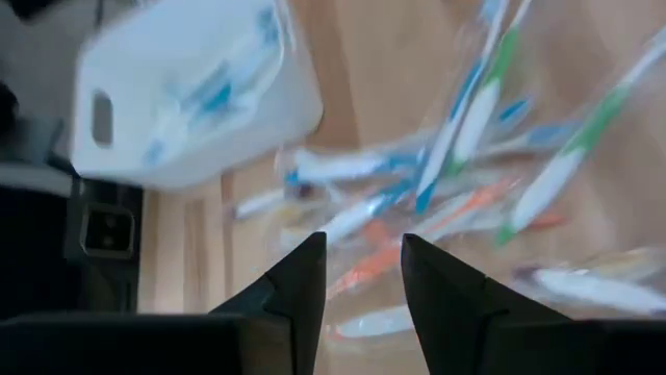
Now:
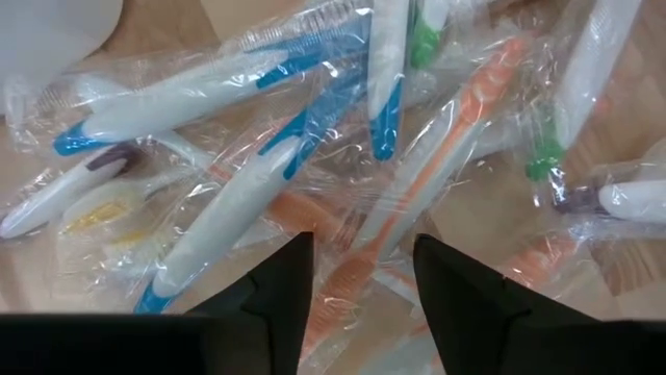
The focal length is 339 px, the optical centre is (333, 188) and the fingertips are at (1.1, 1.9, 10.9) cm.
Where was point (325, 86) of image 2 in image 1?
[403, 177]
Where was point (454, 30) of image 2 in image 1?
[474, 164]
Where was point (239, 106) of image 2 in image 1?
[362, 178]
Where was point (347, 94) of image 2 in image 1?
[412, 182]
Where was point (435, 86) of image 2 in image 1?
[458, 189]
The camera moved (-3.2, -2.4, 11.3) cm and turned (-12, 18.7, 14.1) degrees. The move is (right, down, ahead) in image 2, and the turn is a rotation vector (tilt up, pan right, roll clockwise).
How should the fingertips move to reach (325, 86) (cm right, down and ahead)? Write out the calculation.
Same point in image 1: (403, 177)
Lens distortion: small
Without the rotation = (403, 177) rotated by (12, -18.7, -14.1) degrees = (278, 102)
Shift in x = 278 - 325 = -47 px
Pixels from centre = 278 - 333 = -55 px
Depth = (focal length × move right - pixels from centre × move ahead) / shift = (339 × (-3.2) - (-55) × 11.3) / (-47) = (-1084.8 - (-621.5)) / (-47) = -463.3 / (-47) = 9.9 cm
Right of the camera = (x - centre x) × depth / focal length = (325 - 333) × 9.9 / 339 = -0.2 cm
Down from the camera = (y - centre y) × depth / focal length = (86 - 188) × 9.9 / 339 = -3.0 cm
From the fingertips = (right, down, depth) - fingertips = (-0.2, -3.0, 9.9) - (1.1, 1.9, 10.9) = (-1.3, -4.9, -1.0) cm
Would the fingertips close on that exact spot? no
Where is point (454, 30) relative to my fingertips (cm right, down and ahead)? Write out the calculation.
Same point in image 1: (474, 164)
Lens distortion: small
Without the rotation = (474, 164) rotated by (12, -18.7, -14.1) degrees = (342, 75)
Shift in x = 342 - 454 = -112 px
Pixels from centre = 342 - 333 = 9 px
Depth = (focal length × move right - pixels from centre × move ahead) / shift = (339 × (-3.2) - 9 × 11.3) / (-112) = (-1084.8 - 101.7) / (-112) = -1186.5 / (-112) = 10.6 cm
Right of the camera = (x - centre x) × depth / focal length = (454 - 333) × 10.6 / 339 = 3.8 cm
Down from the camera = (y - centre y) × depth / focal length = (30 - 188) × 10.6 / 339 = -4.9 cm
From the fingertips = (right, down, depth) - fingertips = (3.8, -4.9, 10.6) - (1.1, 1.9, 10.9) = (2.7, -6.8, -0.3) cm
Would the fingertips close on that exact spot? no
